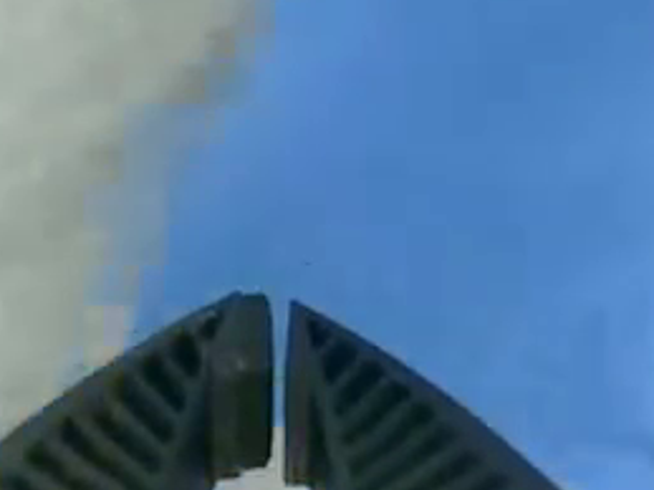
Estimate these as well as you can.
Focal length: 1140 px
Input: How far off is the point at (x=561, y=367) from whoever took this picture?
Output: The camera is 21.7 cm from the point at (x=561, y=367).
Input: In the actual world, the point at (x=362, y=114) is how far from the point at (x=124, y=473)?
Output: roughly 10.6 cm
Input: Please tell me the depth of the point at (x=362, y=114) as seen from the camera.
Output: It's about 19.8 cm away.
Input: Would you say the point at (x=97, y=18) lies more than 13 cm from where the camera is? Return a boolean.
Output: True
